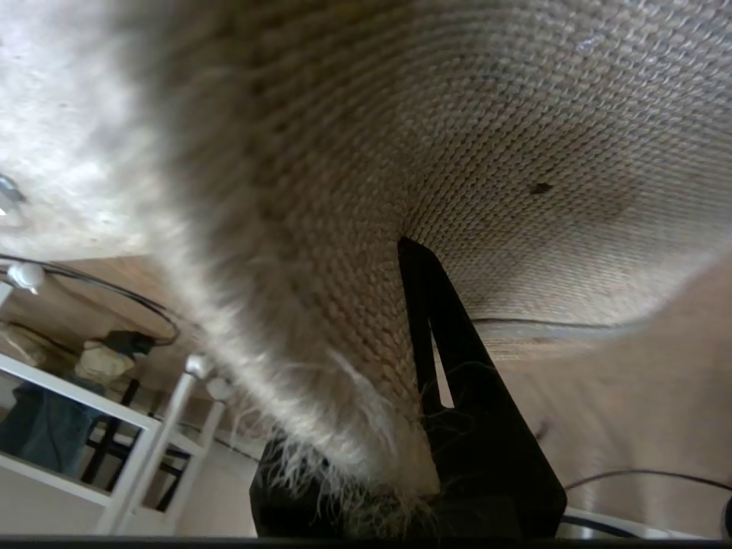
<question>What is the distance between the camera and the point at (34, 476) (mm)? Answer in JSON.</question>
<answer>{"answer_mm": 799}</answer>
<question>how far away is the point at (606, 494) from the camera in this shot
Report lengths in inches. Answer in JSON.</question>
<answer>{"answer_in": 37.2}</answer>
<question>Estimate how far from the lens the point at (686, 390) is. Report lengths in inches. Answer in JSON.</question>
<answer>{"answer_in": 21.3}</answer>
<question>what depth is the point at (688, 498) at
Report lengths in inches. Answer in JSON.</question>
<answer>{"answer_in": 32.5}</answer>
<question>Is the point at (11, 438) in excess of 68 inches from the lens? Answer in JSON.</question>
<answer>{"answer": false}</answer>
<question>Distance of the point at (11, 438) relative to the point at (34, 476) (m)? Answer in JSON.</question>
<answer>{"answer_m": 0.325}</answer>
